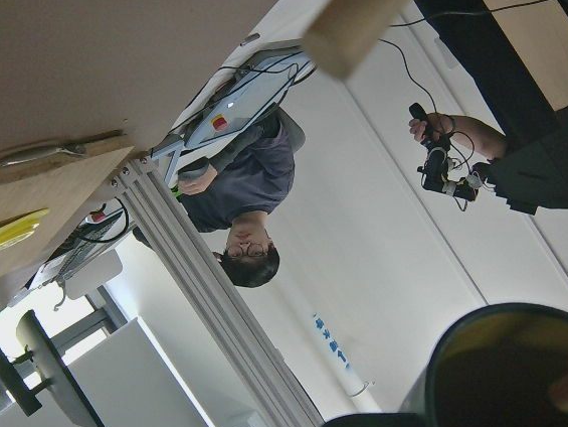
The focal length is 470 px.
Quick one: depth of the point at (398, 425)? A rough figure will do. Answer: 12 centimetres
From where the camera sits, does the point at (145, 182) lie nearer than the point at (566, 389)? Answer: Nope
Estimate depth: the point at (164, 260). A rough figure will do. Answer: 60 centimetres
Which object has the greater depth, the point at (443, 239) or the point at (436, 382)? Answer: The point at (443, 239)
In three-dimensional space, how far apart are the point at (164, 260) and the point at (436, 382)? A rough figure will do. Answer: 48 centimetres
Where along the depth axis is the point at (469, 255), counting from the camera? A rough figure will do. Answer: 242 centimetres
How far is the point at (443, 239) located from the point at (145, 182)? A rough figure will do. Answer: 215 centimetres
